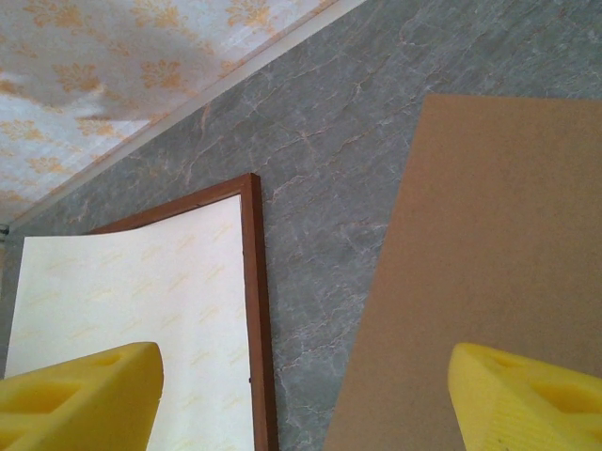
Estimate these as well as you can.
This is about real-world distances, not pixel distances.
1. Between the spot at [162, 421] and the spot at [257, 130], how far is it? Round it.
13 inches
2. What depth would a depth sensor at the camera report for the spot at [7, 331]? Round it.
25 inches
3. The spot at [557, 401] or the spot at [317, 162], farther from camera?
The spot at [317, 162]
4. Which is closest to the camera between the spot at [456, 169] and the spot at [257, 130]?
The spot at [456, 169]
5. What's the depth to the spot at [162, 421]? Round it.
16 inches
